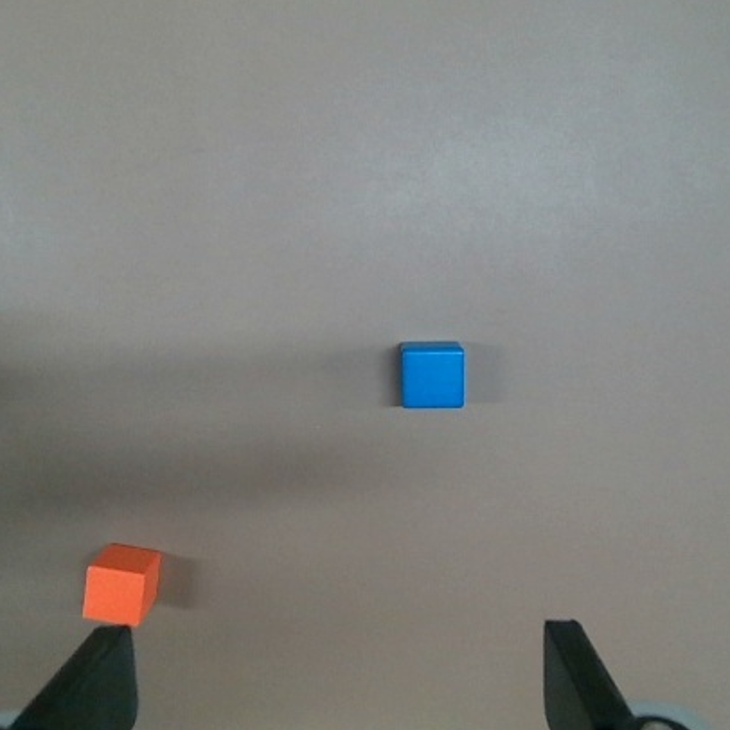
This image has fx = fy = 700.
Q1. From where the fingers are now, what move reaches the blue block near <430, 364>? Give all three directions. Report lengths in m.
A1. right by 0.051 m, up by 0.027 m, forward by 0.401 m

